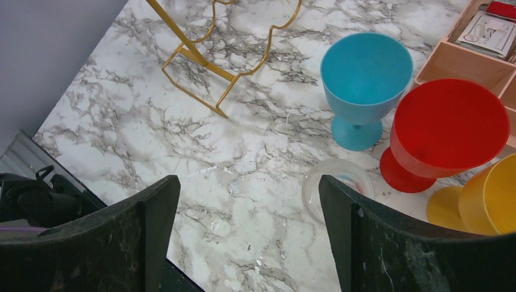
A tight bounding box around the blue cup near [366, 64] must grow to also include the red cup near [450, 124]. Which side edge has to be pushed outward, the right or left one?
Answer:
Right
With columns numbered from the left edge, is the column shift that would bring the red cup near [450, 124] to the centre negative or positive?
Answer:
Negative
